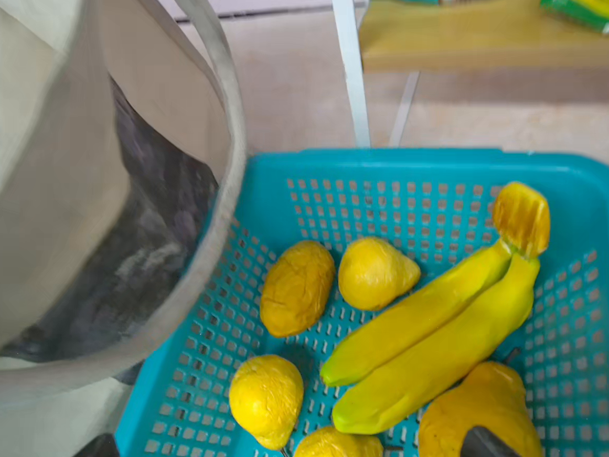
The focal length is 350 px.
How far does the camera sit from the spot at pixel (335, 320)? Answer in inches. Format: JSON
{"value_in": 12.2}
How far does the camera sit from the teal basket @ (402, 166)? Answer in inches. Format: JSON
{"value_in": 9.7}
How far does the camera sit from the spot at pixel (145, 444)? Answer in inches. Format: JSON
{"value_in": 8.3}
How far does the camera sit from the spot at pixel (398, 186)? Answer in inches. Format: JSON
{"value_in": 10.2}
